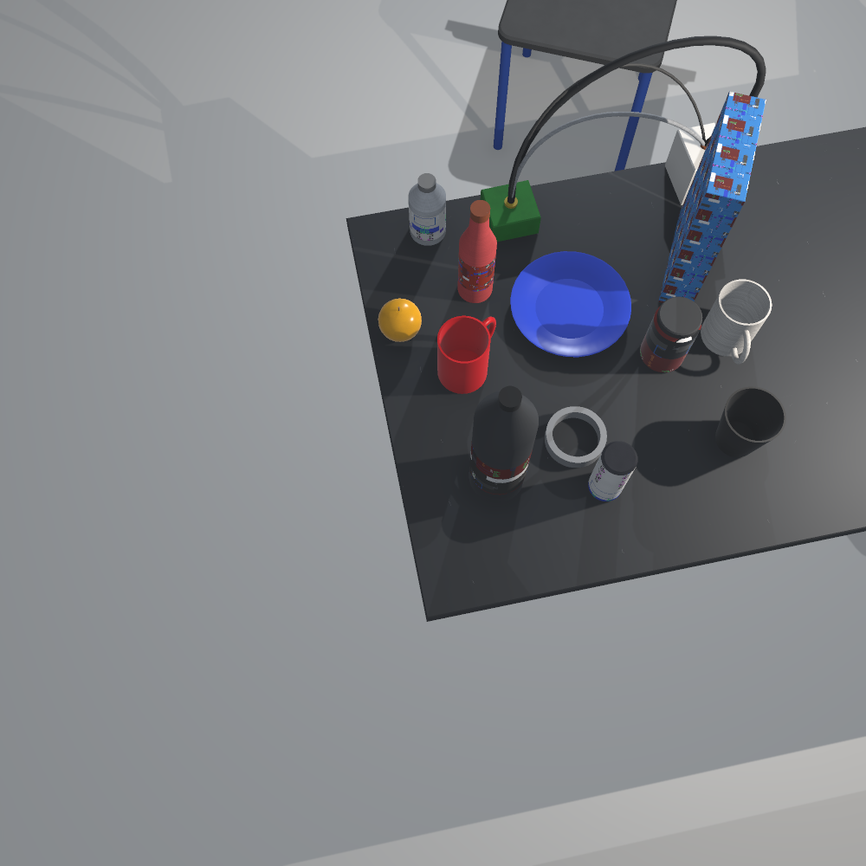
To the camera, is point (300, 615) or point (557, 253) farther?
point (300, 615)

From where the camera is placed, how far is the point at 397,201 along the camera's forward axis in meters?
2.785

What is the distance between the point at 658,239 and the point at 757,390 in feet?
1.192

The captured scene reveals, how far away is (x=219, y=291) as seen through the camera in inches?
105.31

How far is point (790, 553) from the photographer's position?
237.6 centimetres

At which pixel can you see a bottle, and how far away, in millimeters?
(501,444), 1226 millimeters

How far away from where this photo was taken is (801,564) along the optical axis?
2.365m

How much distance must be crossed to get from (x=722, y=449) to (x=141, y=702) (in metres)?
1.546

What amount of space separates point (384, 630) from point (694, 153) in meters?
1.345

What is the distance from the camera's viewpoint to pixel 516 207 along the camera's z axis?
5.219 ft

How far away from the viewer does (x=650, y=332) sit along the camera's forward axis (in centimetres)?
145.8

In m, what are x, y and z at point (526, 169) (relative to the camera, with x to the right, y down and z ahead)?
(0.285, -0.807, 2.824)

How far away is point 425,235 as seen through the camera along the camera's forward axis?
5.233 ft

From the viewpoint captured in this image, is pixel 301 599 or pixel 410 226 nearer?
pixel 410 226

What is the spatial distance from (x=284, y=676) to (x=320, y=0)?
7.221 feet

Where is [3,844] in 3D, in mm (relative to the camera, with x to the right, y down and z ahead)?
(-996, 954, 2137)

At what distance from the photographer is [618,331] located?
5.037ft
